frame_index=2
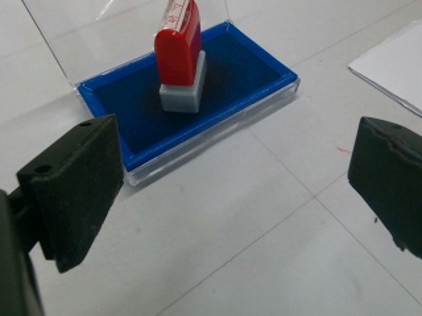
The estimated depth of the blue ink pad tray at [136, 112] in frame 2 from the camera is 18.9 cm.
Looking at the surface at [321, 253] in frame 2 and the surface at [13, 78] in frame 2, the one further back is the surface at [13, 78] in frame 2.
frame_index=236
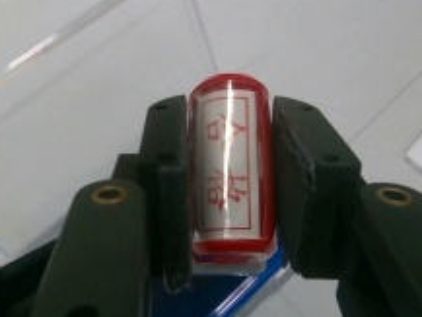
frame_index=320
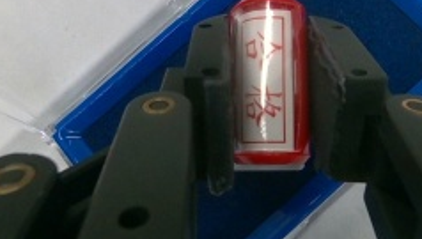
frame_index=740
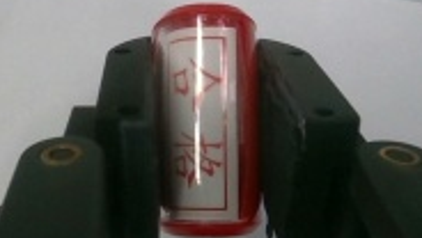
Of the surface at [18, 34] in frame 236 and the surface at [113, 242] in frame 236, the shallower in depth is the surface at [113, 242] in frame 236.
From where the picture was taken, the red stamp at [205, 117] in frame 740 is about 10.2 cm away.
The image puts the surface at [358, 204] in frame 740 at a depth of 8.0 cm.
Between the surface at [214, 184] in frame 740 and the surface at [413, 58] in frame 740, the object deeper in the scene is the surface at [413, 58] in frame 740.
